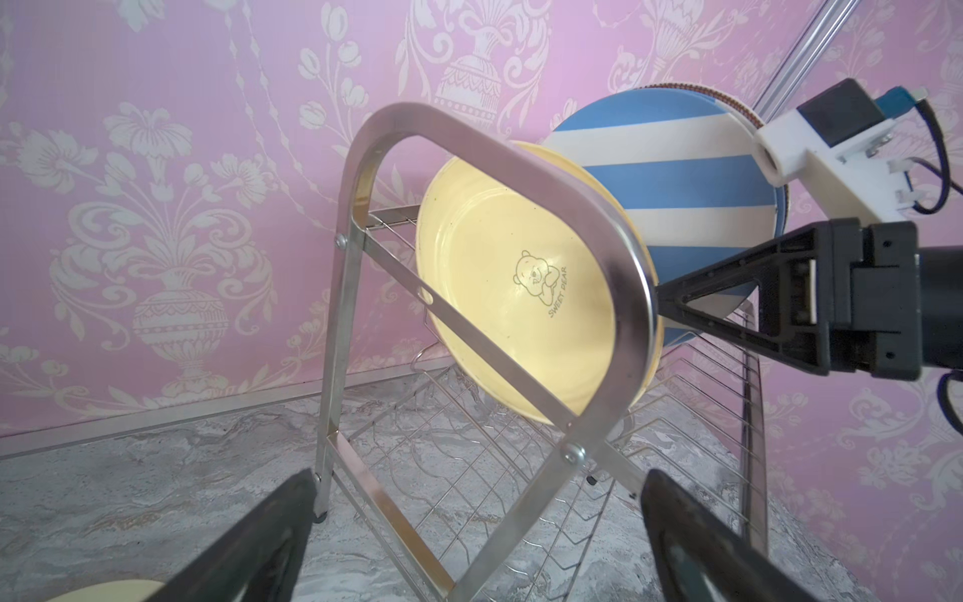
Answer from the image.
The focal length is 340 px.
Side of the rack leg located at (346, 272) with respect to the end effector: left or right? left
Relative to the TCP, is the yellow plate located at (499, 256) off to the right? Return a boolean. true
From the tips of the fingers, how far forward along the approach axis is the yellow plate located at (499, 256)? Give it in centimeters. approx. 17.2 centimeters
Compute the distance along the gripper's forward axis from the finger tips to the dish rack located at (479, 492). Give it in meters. approx. 0.232 meters
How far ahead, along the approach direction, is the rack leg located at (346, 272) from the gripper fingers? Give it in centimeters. approx. 11.9 centimeters
